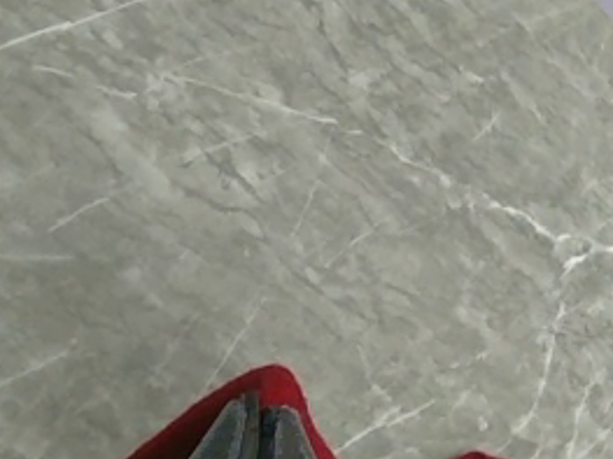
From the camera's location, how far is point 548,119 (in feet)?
1.800

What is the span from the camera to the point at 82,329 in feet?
1.258

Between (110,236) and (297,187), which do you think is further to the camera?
(297,187)

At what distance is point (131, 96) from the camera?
417 millimetres

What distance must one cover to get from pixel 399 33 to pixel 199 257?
176mm

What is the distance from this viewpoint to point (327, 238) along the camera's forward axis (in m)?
0.454

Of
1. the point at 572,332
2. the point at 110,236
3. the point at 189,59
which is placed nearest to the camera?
the point at 110,236

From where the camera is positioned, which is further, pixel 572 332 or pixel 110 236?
pixel 572 332

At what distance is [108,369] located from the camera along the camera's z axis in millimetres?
385

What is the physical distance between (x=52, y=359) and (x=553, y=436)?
0.283m

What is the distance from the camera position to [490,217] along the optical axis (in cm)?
51.0

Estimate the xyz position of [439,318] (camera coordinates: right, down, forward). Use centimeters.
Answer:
(7.0, 4.7, 47.9)

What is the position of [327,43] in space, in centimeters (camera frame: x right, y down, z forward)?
(1.1, -9.4, 47.7)

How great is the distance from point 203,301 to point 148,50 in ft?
0.387

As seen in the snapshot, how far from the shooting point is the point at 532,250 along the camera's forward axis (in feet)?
1.713

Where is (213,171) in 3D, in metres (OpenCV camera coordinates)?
(-0.043, -0.026, 0.430)

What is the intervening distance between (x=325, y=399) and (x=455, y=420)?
8.0 cm

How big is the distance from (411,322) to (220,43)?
0.552 feet

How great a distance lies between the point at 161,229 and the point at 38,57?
9.0 cm

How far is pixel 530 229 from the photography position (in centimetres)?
52.4

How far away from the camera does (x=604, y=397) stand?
52.9 cm

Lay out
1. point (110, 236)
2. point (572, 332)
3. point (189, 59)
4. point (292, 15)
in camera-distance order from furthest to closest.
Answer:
point (572, 332) > point (292, 15) > point (189, 59) > point (110, 236)

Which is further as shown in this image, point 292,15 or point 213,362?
point 292,15
